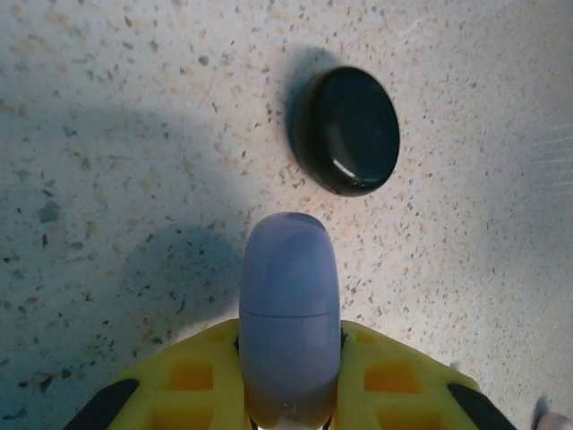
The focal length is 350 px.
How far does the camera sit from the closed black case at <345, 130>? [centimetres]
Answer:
12.2 centimetres
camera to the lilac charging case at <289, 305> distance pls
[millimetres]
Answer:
68 millimetres
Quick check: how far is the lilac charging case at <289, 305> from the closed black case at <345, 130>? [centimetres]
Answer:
7.5 centimetres
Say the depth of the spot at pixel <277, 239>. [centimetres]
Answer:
7.2 centimetres
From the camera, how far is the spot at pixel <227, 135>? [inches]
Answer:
4.5 inches
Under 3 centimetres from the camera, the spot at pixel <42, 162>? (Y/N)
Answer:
N
